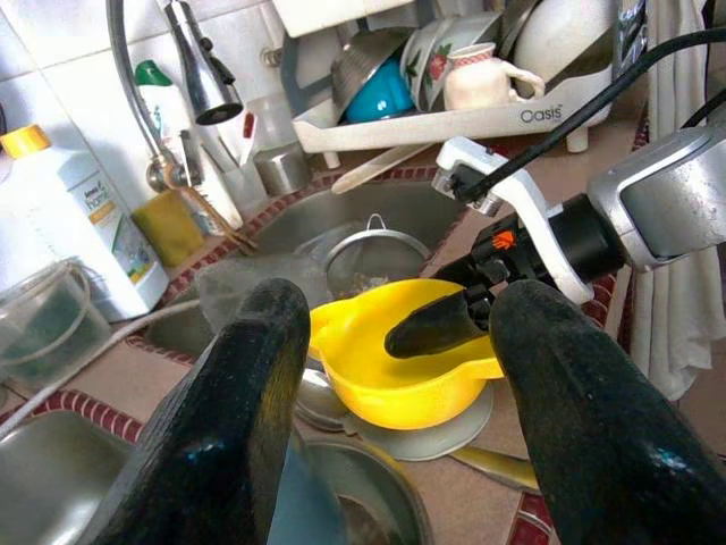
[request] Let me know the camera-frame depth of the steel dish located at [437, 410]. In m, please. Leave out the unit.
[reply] 0.252
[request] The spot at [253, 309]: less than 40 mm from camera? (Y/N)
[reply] N.
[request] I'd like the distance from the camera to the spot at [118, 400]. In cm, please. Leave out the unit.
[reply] 41.9
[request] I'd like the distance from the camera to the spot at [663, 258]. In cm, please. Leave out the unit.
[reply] 22.6
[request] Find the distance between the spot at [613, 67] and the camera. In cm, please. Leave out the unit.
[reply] 48.6
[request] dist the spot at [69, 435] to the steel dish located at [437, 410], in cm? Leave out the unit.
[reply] 39.3
